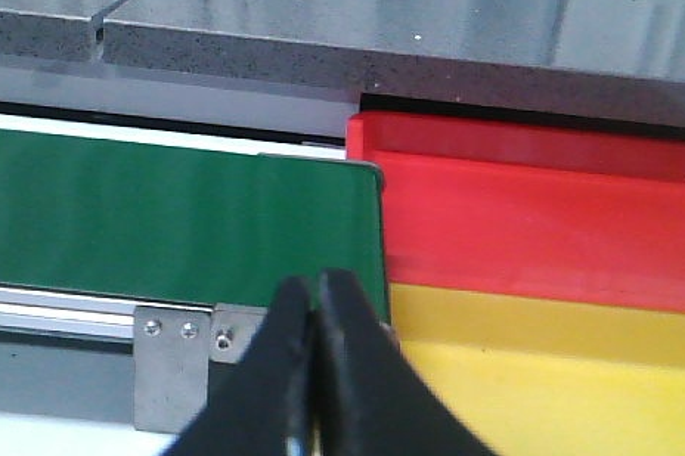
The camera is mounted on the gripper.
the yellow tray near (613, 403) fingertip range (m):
0.314
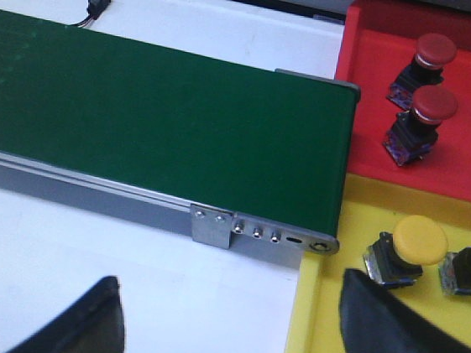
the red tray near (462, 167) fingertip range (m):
0.383
